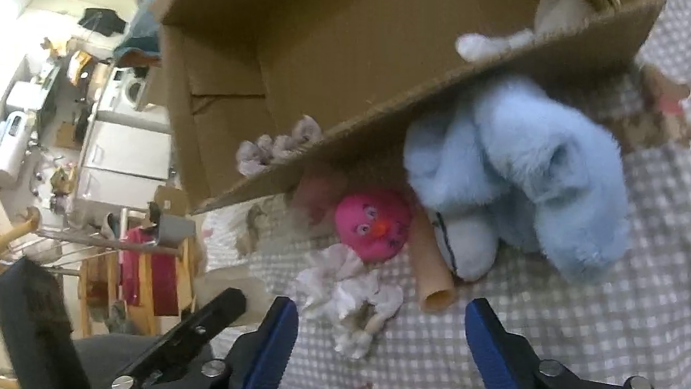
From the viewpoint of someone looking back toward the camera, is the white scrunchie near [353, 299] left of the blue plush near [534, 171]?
No
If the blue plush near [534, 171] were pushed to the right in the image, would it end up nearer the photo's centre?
No
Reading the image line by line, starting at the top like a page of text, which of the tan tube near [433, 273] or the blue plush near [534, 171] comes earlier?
The blue plush
